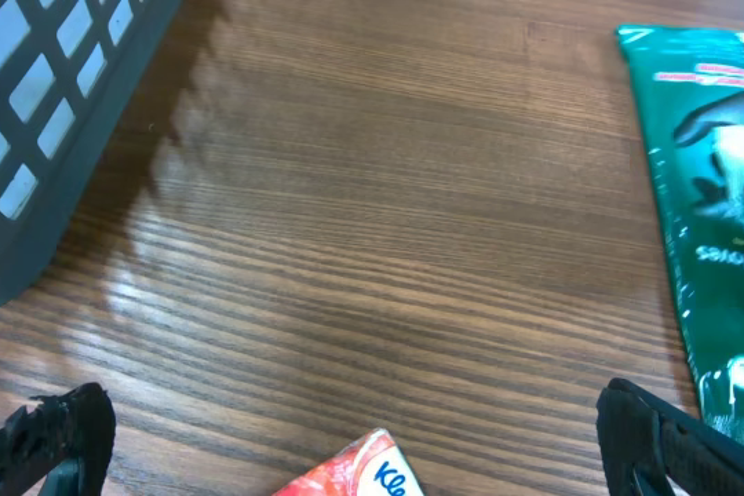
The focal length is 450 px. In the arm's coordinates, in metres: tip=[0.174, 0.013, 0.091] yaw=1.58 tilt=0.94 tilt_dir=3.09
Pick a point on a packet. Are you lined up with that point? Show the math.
Packet: pixel (718, 80)
Going straight down, the gripper lands at: (344, 441)
Offset right in the image ≈ 0.243 m
Offset up in the image ≈ 0.226 m
Image right, in the arm's axes = (cos(yaw), sin(yaw)) = (cos(1.58), sin(1.58)) = (-0.009, 1.000)
Image up, in the arm's axes = (-sin(yaw), cos(yaw)) = (-1.000, -0.009)
Move = offset right · image right + offset up · image up = 0.243 · (-0.009, 1.000) + 0.226 · (-1.000, -0.009) = (-0.228, 0.241) m
New position = tip + move = (0.174, 0.013) + (-0.228, 0.241) = (-0.054, 0.254) m
Distance to move = √((-0.228)² + 0.241²) = 0.332 m
Lined up (within 0.02 m)? 0.332 ≥ 0.02, so no
